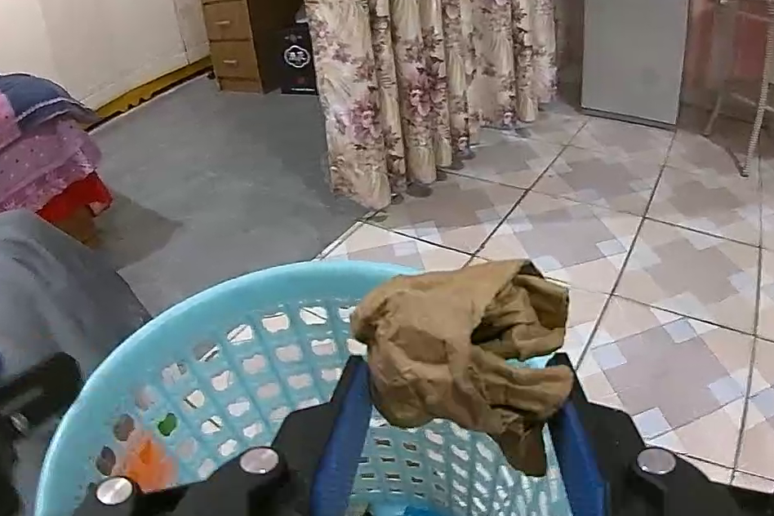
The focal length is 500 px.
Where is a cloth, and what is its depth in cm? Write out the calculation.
Pixel: (442, 338)
Edges: (353, 314), (572, 382)
Size in the image = √((572 - 353)² + (382 - 314)²) = 229 px
Actual size ≈ 5.0 cm
Depth = focal length × actual size / size in the image = 500 × 5.0 / 229 = 10.9 cm
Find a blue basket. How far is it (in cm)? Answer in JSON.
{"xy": [255, 349], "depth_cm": 28.2}
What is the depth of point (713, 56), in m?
1.618
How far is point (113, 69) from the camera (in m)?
2.185
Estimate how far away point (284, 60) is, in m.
2.077
